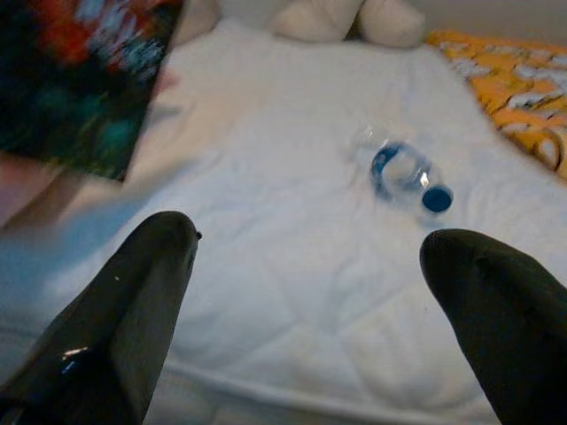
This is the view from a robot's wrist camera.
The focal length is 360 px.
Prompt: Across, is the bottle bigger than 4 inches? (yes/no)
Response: No.

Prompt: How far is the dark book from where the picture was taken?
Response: 11.5 inches.

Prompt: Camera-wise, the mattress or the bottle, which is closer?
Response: The mattress.

